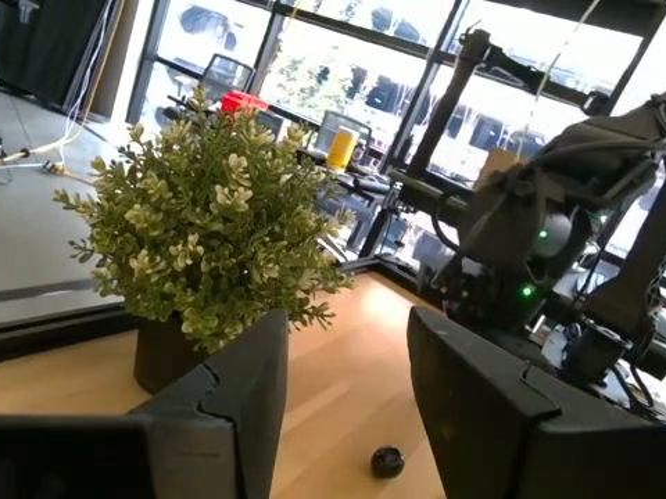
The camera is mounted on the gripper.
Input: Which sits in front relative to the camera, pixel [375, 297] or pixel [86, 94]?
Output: pixel [375, 297]
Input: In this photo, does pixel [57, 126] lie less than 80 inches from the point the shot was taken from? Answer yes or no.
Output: no
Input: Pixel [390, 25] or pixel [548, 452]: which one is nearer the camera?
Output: pixel [548, 452]
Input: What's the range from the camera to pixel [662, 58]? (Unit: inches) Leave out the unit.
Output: 31.8
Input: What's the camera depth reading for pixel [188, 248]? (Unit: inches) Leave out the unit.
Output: 9.6
